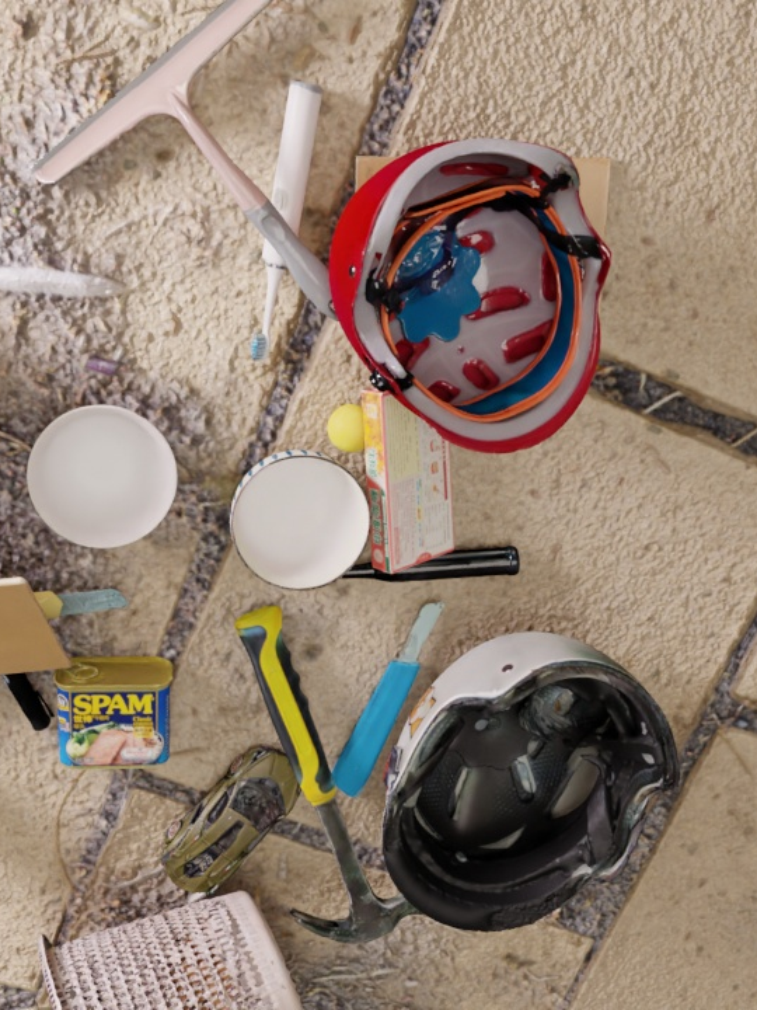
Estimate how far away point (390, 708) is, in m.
1.155
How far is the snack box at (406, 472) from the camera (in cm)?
108.1
